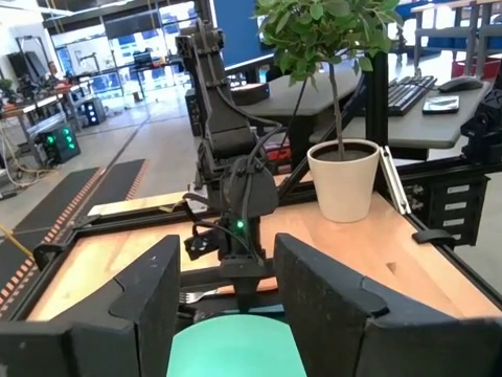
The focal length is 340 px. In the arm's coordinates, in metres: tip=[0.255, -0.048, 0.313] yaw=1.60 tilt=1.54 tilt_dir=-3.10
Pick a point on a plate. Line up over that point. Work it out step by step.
Plate: at (240, 345)
Where the gripper would land: below the image
Gap right in the image ≈ -0.020 m
Gap up in the image ≈ 0.254 m
Image right, in the arm's axes = (cos(yaw), sin(yaw)) = (cos(1.60), sin(1.60)) = (-0.029, 1.000)
Image up, in the arm's axes = (-sin(yaw), cos(yaw)) = (-1.000, -0.029)
Move = gap right · image right + gap up · image up = -0.020 · (-0.029, 1.000) + 0.254 · (-1.000, -0.029) = (-0.253, -0.027) m
Goal = tip + move = (0.255, -0.048) + (-0.253, -0.027) = (0.002, -0.075) m
Length of the move = √((-0.253)² + (-0.027)²) = 0.254 m
Lined up already (within 0.02 m)? 0.254 ≥ 0.02, so no
